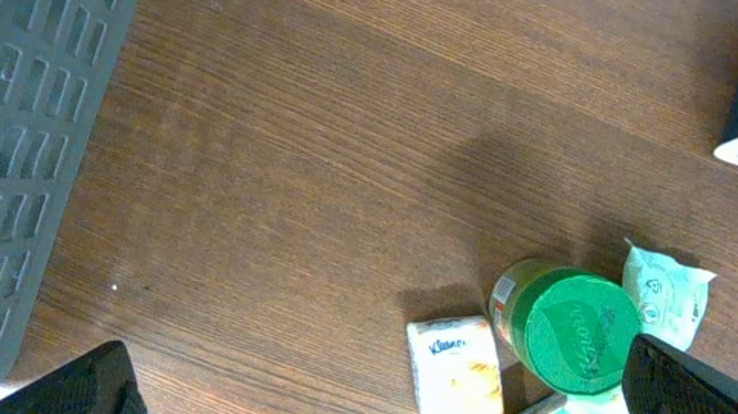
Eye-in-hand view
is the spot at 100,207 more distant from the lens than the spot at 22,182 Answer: yep
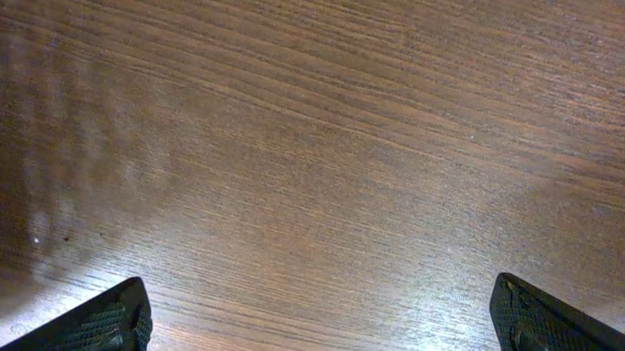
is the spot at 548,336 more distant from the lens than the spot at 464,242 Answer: nope
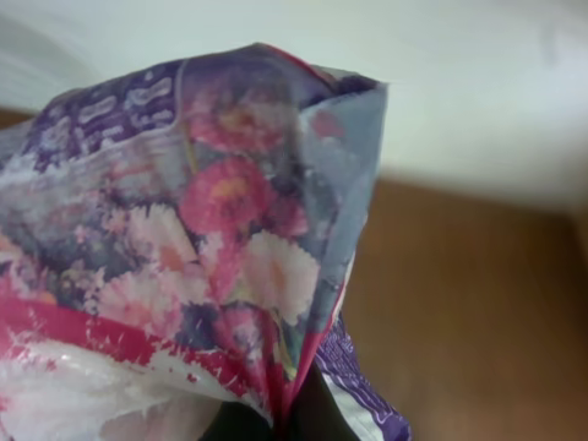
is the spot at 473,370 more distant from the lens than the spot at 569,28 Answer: yep
